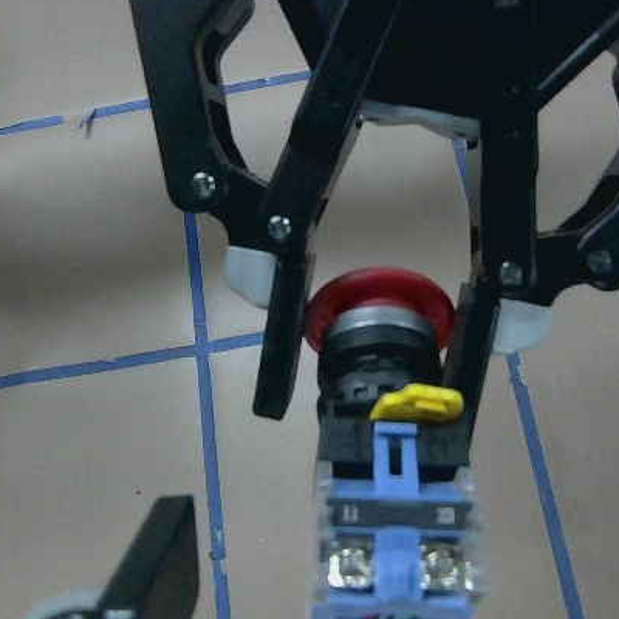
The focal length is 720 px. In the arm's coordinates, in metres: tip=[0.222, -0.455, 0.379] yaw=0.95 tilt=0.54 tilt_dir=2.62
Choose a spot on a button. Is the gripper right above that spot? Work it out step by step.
Button: pixel (392, 477)
Going straight down, the gripper lands at: (410, 515)
Gap right in the image ≈ -0.004 m
Gap up in the image ≈ 0.009 m
Image right, in the arm's axes = (cos(yaw), sin(yaw)) = (cos(0.95), sin(0.95)) = (0.582, 0.813)
Image up, in the arm's axes = (-sin(yaw), cos(yaw)) = (-0.813, 0.582)
Move = gap right * image right + gap up * image up = -0.004 * (0.582, 0.813) + 0.009 * (-0.813, 0.582) = (-0.010, 0.002) m
New position = tip + move = (0.222, -0.455) + (-0.010, 0.002) = (0.212, -0.453) m
Distance to move = sqrt((-0.010)^2 + 0.002^2) = 0.010 m
Lined up (within 0.02 m)? 0.010 < 0.02, so yes
